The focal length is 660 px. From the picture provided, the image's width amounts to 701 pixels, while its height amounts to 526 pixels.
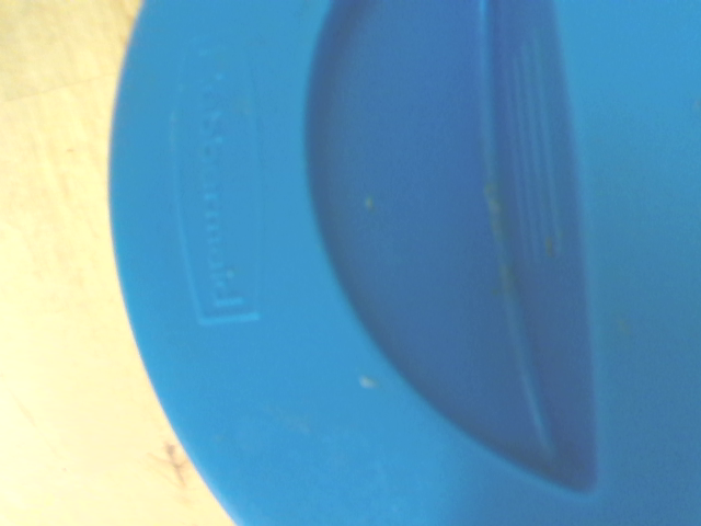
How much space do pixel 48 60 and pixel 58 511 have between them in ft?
1.055

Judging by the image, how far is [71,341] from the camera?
0.379m

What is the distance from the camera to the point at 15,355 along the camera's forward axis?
1.212ft

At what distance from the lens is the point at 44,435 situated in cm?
41.4

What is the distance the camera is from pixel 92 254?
0.349 metres

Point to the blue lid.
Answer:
(416, 275)

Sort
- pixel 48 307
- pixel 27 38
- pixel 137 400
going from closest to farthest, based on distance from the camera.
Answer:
pixel 27 38 → pixel 48 307 → pixel 137 400

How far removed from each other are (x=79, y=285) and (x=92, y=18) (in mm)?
143

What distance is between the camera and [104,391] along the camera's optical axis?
41.1 cm

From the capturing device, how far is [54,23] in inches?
10.87

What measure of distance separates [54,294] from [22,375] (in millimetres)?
61

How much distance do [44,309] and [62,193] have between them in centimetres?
7.4

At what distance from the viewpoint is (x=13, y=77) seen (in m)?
0.282

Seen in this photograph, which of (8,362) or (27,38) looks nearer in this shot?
(27,38)

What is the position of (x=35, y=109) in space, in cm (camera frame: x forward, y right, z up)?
(29.3, -13.8, 6.5)

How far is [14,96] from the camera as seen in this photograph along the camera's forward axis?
11.30 inches

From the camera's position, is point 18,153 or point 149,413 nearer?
point 18,153

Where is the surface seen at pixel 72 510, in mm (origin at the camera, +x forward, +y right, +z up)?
(465, -194, -175)
